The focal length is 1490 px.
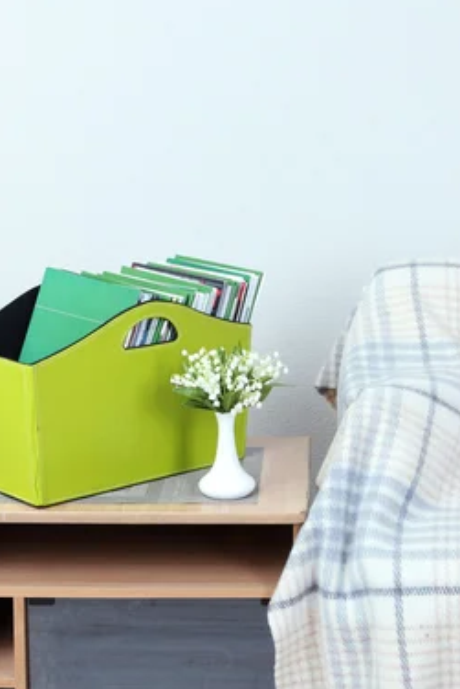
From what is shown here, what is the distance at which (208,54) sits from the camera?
94.4 inches

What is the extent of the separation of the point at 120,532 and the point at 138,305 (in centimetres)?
38

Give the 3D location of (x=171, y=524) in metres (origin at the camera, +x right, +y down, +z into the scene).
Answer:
(-0.08, 0.26, 2.13)

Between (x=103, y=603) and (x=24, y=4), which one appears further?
(x=24, y=4)

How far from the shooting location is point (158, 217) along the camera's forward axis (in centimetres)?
245

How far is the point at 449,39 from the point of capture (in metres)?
2.38

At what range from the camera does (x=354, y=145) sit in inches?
95.2

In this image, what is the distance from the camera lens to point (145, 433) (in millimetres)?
1988

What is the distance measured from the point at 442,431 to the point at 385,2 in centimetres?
77

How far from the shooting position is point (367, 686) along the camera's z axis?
1.82 metres

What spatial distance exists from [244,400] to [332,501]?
193mm

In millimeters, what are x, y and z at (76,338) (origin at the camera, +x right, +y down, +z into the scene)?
(-216, -9, 2089)

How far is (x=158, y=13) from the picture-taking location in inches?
93.8

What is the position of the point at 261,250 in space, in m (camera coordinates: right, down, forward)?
(0.05, -0.16, 2.46)

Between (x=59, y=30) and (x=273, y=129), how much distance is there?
1.23 feet

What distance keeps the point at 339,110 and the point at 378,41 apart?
0.41ft

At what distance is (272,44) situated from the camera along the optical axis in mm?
2390

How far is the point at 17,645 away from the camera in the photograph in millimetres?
1914

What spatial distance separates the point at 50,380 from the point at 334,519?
0.40 m

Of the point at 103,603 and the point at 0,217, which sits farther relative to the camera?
the point at 0,217

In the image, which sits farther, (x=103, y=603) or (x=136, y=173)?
(x=136, y=173)
